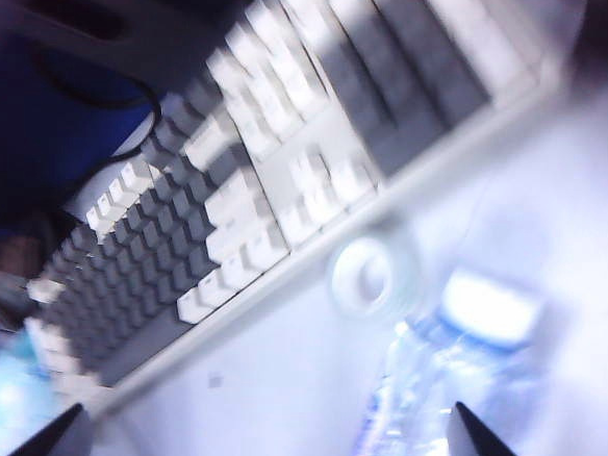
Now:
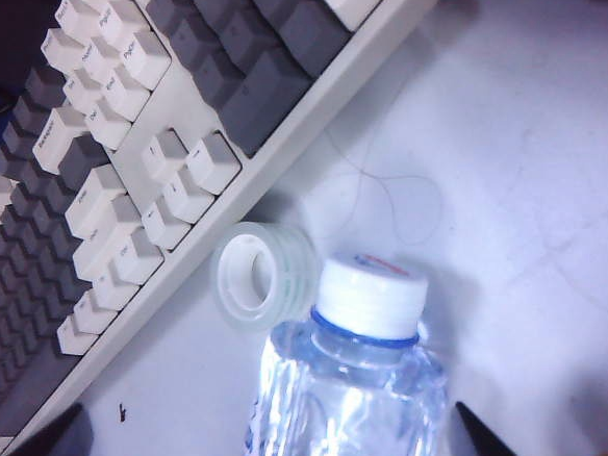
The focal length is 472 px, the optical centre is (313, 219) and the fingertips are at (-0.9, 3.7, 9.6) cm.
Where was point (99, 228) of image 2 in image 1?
[236, 219]
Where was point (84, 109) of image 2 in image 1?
[243, 124]
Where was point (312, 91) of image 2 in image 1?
[453, 146]
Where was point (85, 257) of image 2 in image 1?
[219, 241]
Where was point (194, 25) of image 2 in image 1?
[360, 79]
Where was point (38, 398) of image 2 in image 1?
[142, 356]
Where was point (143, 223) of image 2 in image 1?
[278, 220]
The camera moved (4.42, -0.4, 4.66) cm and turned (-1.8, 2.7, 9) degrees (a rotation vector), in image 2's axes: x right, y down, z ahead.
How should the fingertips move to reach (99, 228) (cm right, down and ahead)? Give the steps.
Same point in image 1: (236, 219)
Lens distortion: small
Corrected for the turn = (236, 219) rotated by (1.8, -2.7, -9) degrees = (213, 218)
Parallax in x = 213 - 99 = 114 px
Pixels from centre = 213 - 313 = -100 px
Depth = (focal length * move right - pixels from centre * move ahead) / parallax = (472 * 4.42 - (-100) * 4.66) / 114 = (2086.24 - (-466)) / 114 = 2552.24 / 114 = 22.4 cm
Right of the camera = (x - centre x) * depth / focal length = (99 - 313) * 22.4 / 472 = -10.2 cm
Down from the camera = (y - centre y) * depth / focal length = (228 - 219) * 22.4 / 472 = 0.4 cm
From the fingertips = (right, down, depth) - fingertips = (-10.2, 0.4, 22.4) - (-0.9, 3.7, 9.6) = (-9.3, -3.3, 12.8) cm
If I closed now, would that point be between the fingertips? no
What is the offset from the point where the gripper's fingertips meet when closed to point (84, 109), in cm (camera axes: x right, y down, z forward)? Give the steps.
Same point in image 1: (243, 124)
Lens distortion: small
Corrected for the turn = (243, 124) rotated by (1.8, -2.7, -9) degrees = (204, 122)
Parallax in x = 204 - 84 = 120 px
Pixels from centre = 204 - 313 = -109 px
Depth = (focal length * move right - pixels from centre * move ahead) / parallax = (472 * 4.42 - (-109) * 4.66) / 120 = (2086.24 - (-507.94)) / 120 = 2594.18 / 120 = 21.6 cm
Right of the camera = (x - centre x) * depth / focal length = (84 - 313) * 21.6 / 472 = -10.5 cm
Down from the camera = (y - centre y) * depth / focal length = (109 - 219) * 21.6 / 472 = -5.0 cm
From the fingertips = (right, down, depth) - fingertips = (-10.5, -5.0, 21.6) - (-0.9, 3.7, 9.6) = (-9.6, -8.7, 12.0) cm
If I closed now, would that point be between the fingertips? no
